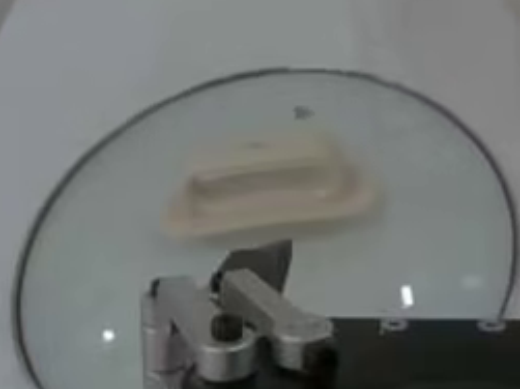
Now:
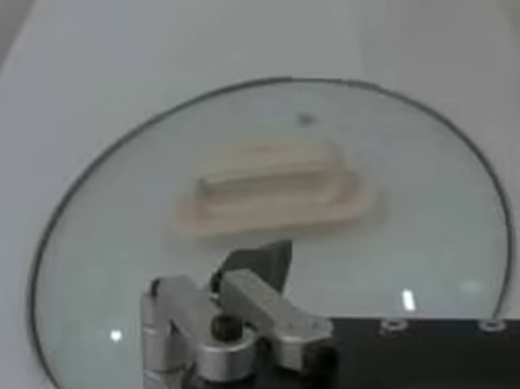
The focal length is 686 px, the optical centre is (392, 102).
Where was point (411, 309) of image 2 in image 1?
[409, 305]
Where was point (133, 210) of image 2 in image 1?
[123, 207]
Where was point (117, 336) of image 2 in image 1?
[109, 337]
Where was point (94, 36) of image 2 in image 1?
[81, 28]
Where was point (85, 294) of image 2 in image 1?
[73, 296]
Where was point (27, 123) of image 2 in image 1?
[13, 118]
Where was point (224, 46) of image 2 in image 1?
[216, 37]
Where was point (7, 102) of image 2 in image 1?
out of view
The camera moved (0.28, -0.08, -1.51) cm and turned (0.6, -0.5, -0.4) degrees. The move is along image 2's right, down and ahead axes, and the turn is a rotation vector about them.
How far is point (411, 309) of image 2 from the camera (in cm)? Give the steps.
In image 1: (409, 305)
Lens distortion: small
With the camera's turn undone = (409, 305) rotated by (-0.6, 0.5, 0.4) degrees = (414, 313)
Disparity in y = 313 - 309 = 4 px, too small to triangulate
Depth ~ 36.6 cm
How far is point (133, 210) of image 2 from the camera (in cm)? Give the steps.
In image 1: (123, 207)
Lens distortion: small
With the camera's turn undone = (123, 207) rotated by (-0.6, 0.5, 0.4) degrees = (129, 212)
Disparity in x = 129 - 133 = -4 px, too small to triangulate
Depth ~ 41.4 cm
